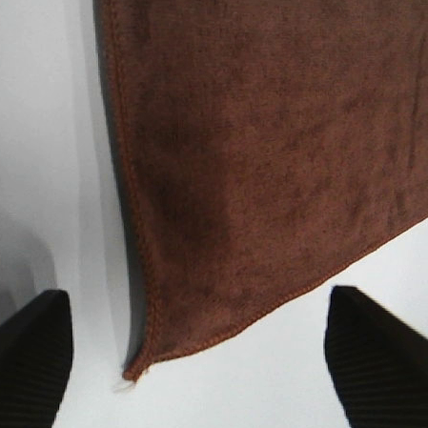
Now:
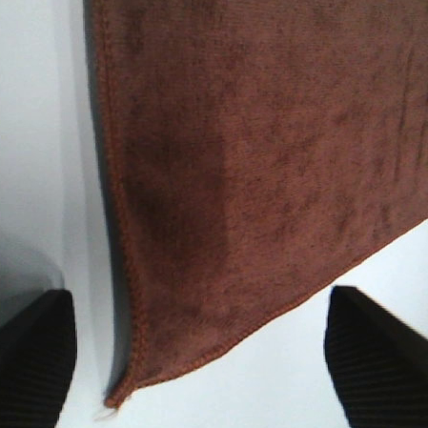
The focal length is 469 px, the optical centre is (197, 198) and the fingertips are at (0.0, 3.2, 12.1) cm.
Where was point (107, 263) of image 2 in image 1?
[122, 243]
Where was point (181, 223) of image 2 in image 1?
[192, 205]
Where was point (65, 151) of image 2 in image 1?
[79, 135]
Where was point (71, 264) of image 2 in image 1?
[87, 243]
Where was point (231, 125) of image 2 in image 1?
[238, 111]
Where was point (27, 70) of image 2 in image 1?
[41, 58]
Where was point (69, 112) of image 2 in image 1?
[81, 98]
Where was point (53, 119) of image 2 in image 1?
[66, 106]
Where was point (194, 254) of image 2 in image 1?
[206, 236]
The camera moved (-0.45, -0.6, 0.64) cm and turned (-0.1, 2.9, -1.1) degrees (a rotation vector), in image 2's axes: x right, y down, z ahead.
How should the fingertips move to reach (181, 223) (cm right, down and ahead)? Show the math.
Match in image 1: (192, 205)
Lens distortion: small
Without the rotation = (192, 205) rotated by (0.1, -2.9, 1.1) degrees = (168, 204)
Parallax in y = 204 − 223 = -19 px
Pixels from centre = 204 − 198 = 6 px
Depth = (focal length × move down − pixels from centre × move ahead) / parallax = (469 × (-0.6) − 6 × 0.64) / (-19) = (-281.4 − 3.84) / (-19) = -285.24 / (-19) = 15.0 cm
Right of the camera = (x − centre x) × depth / focal length = (181 − 197) × 15.0 / 469 = -0.5 cm
Down from the camera = (y − centre y) × depth / focal length = (223 − 198) × 15.0 / 469 = 0.8 cm
From the fingertips = (right, down, depth) − fingertips = (-0.5, 0.8, 15.0) − (0.0, 3.2, 12.1) = (-0.5, -2.4, 2.9) cm
Between the fingers? no
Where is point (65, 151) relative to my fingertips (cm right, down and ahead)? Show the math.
Match in image 1: (79, 135)
Lens distortion: small
Without the rotation = (79, 135) rotated by (0.1, -2.9, 1.1) degrees = (55, 131)
Parallax in y = 131 − 151 = -20 px
Pixels from centre = 131 − 198 = -67 px
Depth = (focal length × move down − pixels from centre × move ahead) / parallax = (469 × (-0.6) − (-67) × 0.64) / (-20) = (-281.4 − (-42.88)) / (-20) = -238.52 / (-20) = 11.9 cm
Right of the camera = (x − centre x) × depth / focal length = (65 − 197) × 11.9 / 469 = -3.3 cm
Down from the camera = (y − centre y) × depth / focal length = (151 − 198) × 11.9 / 469 = -1.2 cm
From the fingertips = (right, down, depth) − fingertips = (-3.3, -1.2, 11.9) − (0.0, 3.2, 12.1) = (-3.3, -4.4, -0.2) cm
Between the fingers? no
